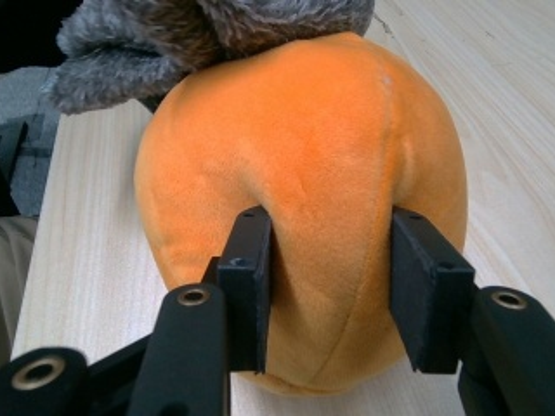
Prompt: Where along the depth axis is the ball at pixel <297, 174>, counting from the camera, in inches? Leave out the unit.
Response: 3.5

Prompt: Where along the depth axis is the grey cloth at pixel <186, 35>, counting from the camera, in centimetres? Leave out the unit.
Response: 12.8

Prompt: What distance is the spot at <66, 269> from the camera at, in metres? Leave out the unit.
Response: 0.189

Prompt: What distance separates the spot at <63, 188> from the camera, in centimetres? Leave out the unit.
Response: 22.4

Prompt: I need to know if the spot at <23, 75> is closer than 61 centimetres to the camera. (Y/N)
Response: N.

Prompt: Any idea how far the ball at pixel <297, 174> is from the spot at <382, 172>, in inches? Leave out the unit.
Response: 0.8

